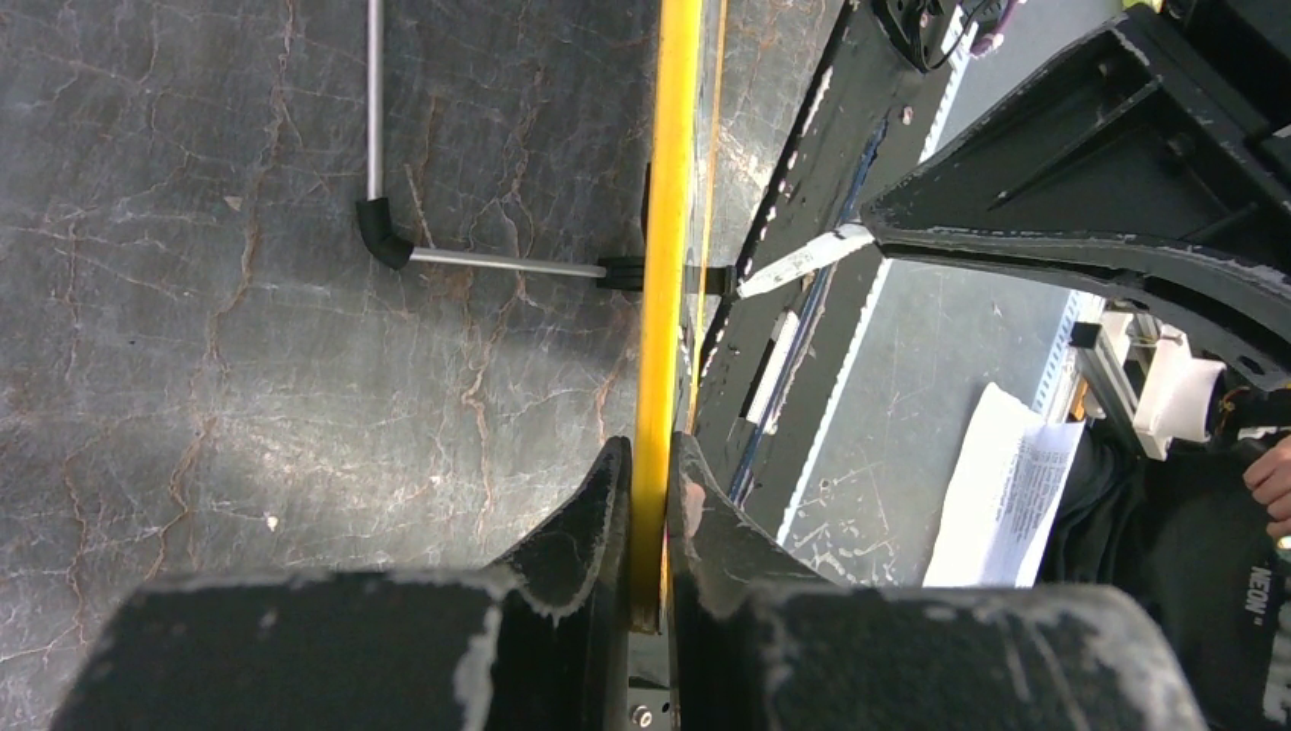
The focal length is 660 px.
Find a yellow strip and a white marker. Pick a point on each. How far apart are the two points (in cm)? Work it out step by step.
Yellow strip: pixel (652, 456), depth: about 10.8 cm
White marker: pixel (848, 236), depth: about 21.9 cm
Gap in the image plane: about 8.7 cm
Depth gap = 21.9 - 10.8 = 11.1 cm
Straight-line distance = sqrt(gap in the image plane^2 + depth gap^2) = sqrt(8.7^2 + 11.1^2) = 14.1 cm
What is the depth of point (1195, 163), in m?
0.165
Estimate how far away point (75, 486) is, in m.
0.188
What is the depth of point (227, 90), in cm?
19.5
